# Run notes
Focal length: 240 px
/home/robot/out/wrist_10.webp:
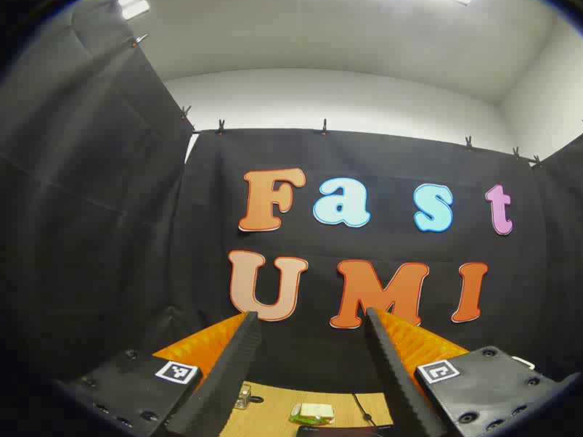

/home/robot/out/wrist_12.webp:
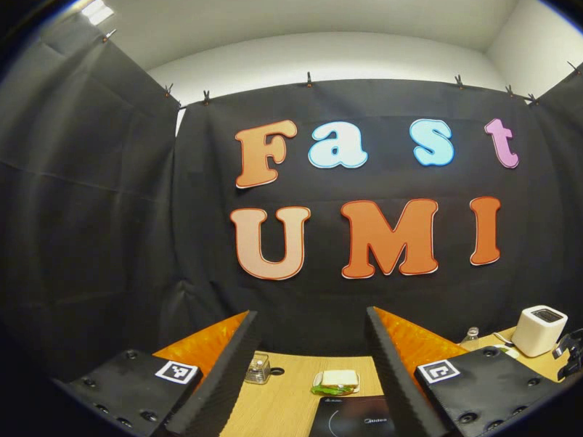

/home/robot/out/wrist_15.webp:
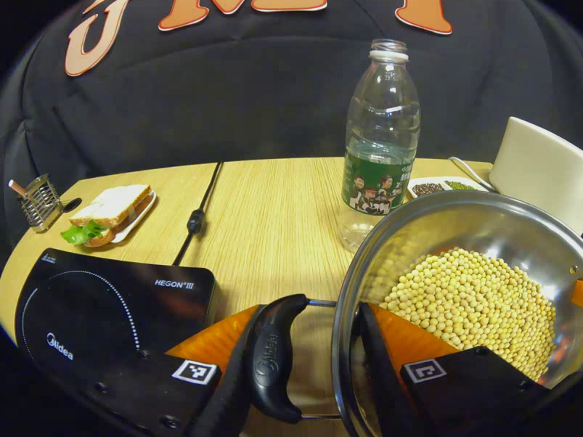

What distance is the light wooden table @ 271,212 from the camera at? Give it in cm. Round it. 30
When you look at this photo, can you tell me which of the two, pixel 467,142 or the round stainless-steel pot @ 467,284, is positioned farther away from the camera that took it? pixel 467,142
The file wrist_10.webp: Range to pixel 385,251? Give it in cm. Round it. 77
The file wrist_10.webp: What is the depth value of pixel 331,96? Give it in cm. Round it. 208
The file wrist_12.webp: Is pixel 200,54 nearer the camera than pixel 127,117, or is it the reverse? pixel 127,117
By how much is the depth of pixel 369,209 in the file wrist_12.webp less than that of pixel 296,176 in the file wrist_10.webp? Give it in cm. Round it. 22
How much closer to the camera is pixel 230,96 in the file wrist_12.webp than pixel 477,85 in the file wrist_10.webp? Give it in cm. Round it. 59
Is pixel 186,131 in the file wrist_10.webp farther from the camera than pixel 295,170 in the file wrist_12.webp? Yes
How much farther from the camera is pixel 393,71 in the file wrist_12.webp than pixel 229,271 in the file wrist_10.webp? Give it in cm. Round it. 74
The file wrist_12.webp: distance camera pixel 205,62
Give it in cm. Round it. 206
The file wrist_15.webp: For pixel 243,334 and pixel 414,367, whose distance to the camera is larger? pixel 243,334
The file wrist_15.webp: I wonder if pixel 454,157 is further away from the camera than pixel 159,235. Yes
